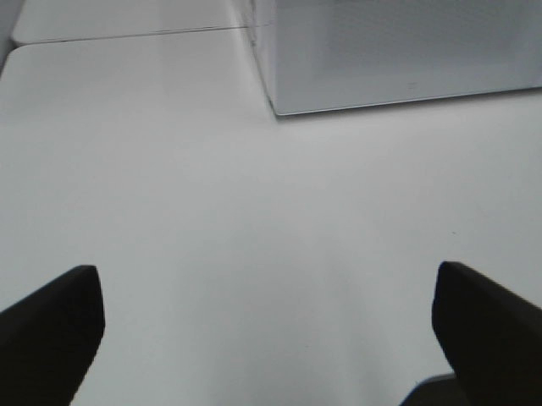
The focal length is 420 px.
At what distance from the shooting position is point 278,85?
0.446m

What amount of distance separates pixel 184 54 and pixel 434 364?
1.561 ft

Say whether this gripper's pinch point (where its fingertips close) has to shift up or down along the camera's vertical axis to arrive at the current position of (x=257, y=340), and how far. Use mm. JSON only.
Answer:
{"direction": "down", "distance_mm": 86}

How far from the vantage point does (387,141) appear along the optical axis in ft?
1.496

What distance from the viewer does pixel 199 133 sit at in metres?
0.472

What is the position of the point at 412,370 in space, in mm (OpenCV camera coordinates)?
(102, 133, 300)

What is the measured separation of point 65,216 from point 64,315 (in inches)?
12.99

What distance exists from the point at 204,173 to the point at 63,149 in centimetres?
16.1

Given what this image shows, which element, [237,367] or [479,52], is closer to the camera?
[237,367]

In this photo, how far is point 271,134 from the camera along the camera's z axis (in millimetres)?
468

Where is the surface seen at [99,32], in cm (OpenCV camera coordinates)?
(-24.8, -22.3, 61.6)

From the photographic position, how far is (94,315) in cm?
11.4

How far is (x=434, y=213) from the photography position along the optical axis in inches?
15.44

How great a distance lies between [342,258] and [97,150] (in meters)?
0.285

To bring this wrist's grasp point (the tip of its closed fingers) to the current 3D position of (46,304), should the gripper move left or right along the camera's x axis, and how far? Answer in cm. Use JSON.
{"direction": "left", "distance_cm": 4.9}

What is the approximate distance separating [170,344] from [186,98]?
303mm

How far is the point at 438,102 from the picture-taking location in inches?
19.56

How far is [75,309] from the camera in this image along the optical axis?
4.09 inches

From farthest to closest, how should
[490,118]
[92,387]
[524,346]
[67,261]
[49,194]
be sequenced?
[490,118]
[49,194]
[67,261]
[92,387]
[524,346]

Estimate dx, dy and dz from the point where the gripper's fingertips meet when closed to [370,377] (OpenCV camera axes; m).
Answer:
(0.071, 0.104, 0.176)

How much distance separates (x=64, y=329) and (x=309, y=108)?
0.400 metres

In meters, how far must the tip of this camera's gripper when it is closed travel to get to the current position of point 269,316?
0.219

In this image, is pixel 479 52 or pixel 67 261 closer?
pixel 67 261

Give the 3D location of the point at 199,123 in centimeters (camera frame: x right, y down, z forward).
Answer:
(-8.1, -7.0, 48.3)

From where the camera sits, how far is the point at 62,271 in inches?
14.07

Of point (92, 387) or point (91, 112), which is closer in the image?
point (92, 387)

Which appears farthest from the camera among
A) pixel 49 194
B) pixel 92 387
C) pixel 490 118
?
pixel 490 118
